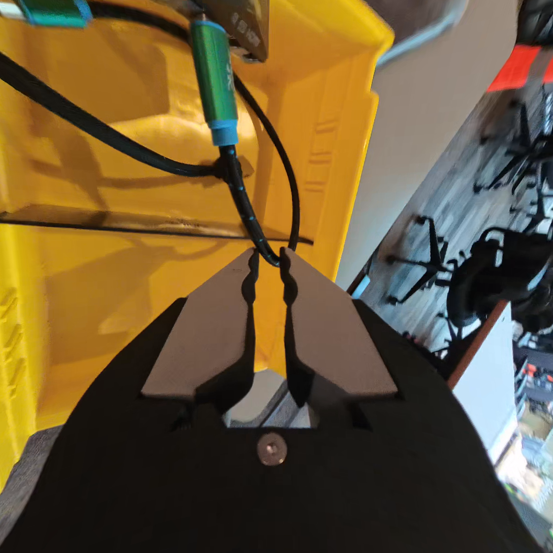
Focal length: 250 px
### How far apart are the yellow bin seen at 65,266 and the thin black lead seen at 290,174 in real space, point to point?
190 millimeters

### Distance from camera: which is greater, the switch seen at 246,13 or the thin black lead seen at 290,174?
The thin black lead

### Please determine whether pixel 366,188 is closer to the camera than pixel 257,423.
Yes

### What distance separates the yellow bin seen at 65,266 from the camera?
190 millimeters

